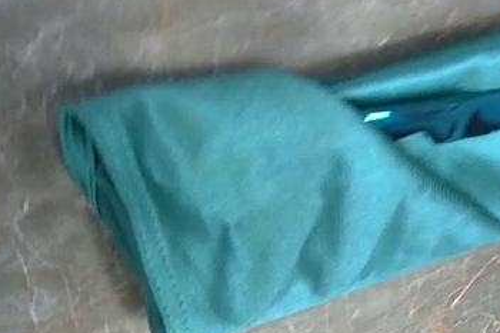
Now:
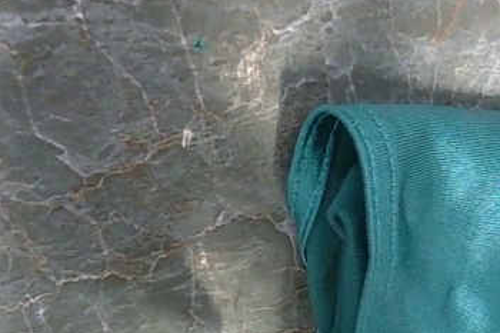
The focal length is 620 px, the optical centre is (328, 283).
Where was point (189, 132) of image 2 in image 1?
out of view
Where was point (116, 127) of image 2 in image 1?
out of view
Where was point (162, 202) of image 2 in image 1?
out of view
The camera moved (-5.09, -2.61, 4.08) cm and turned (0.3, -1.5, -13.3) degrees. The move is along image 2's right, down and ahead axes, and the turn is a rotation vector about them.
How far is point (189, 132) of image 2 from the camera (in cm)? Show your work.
In image 1: out of view, so can't triangulate
Depth ≈ 12.6 cm
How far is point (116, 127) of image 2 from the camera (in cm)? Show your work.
In image 1: out of view, so can't triangulate
Depth ≈ 12.0 cm
